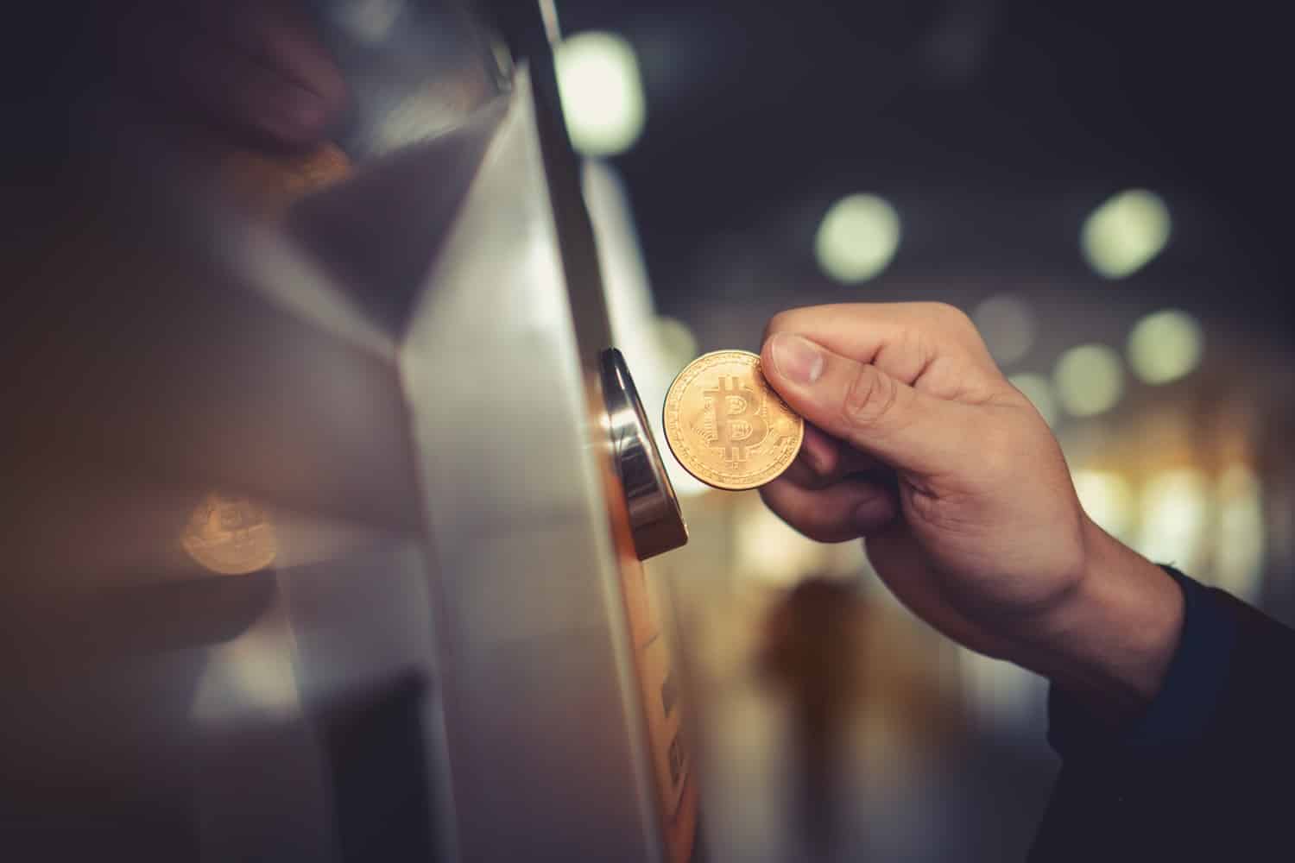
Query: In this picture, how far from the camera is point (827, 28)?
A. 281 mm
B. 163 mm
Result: A
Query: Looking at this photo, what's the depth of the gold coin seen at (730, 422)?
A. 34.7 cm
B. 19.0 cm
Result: B
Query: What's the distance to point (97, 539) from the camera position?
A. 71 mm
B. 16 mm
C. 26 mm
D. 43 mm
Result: A
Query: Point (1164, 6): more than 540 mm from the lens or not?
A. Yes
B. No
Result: B
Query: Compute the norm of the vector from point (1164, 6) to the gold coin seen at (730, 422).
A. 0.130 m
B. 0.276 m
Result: B
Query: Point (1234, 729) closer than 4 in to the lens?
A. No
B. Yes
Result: A
